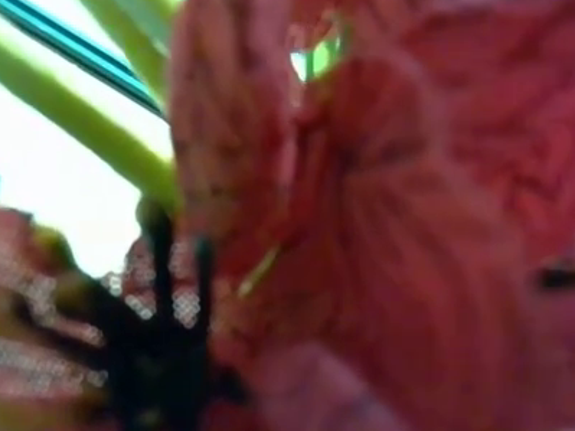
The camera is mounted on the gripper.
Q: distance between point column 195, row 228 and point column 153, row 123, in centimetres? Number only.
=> 31.6
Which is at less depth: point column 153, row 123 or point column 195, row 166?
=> point column 195, row 166
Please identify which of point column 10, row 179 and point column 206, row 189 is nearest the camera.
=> point column 206, row 189
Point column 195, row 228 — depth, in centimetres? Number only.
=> 7.3
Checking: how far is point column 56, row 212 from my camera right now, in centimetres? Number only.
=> 32.2
